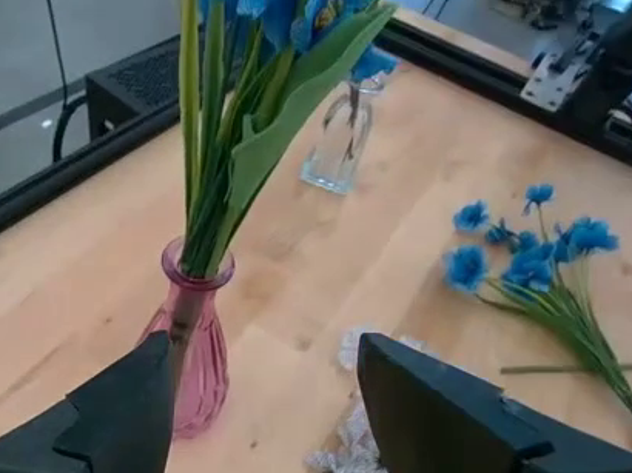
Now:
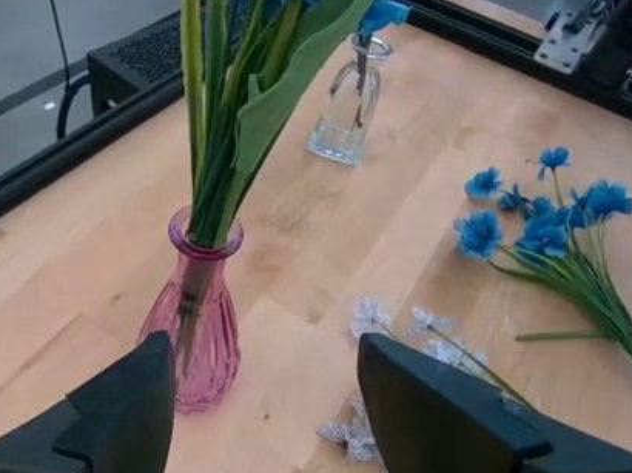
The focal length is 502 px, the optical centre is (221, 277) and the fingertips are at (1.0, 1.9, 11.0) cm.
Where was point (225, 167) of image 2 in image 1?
[219, 201]
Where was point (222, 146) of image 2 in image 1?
[216, 180]
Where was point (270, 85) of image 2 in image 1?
[263, 127]
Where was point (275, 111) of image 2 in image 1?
[268, 151]
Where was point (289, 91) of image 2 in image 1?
[281, 133]
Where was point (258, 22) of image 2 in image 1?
[253, 65]
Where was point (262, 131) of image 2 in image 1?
[255, 169]
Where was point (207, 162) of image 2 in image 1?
[201, 194]
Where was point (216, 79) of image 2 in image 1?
[212, 116]
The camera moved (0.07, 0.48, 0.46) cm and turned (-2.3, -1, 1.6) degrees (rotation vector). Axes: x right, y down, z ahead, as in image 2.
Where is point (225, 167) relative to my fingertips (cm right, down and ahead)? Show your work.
Match in image 1: (219, 201)
Lens distortion: small, but there's too little parallax to triangulate reliably
Depth by eye ≈ 20.1 cm
Right of the camera = (x - centre x) * depth / focal length = (225 - 221) * 20.1 / 502 = 0.2 cm
Down from the camera = (y - centre y) * depth / focal length = (167 - 277) * 20.1 / 502 = -4.4 cm
Offset = (right, down, depth) - fingertips = (0.2, -4.4, 20.1) - (1.0, 1.9, 11.0) = (-0.8, -6.3, 9.1) cm
If I closed now, would that point be between the fingertips? no
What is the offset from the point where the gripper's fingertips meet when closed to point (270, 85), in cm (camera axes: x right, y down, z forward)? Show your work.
Match in image 1: (263, 127)
Lens distortion: small, but there's too little parallax to triangulate reliably
Depth by eye ≈ 17.5 cm
Right of the camera = (x - centre x) * depth / focal length = (270 - 221) * 17.5 / 502 = 1.7 cm
Down from the camera = (y - centre y) * depth / focal length = (85 - 277) * 17.5 / 502 = -6.7 cm
Offset = (right, down, depth) - fingertips = (1.7, -6.7, 17.5) - (1.0, 1.9, 11.0) = (0.7, -8.6, 6.5) cm
If I closed now, would that point be between the fingertips? no
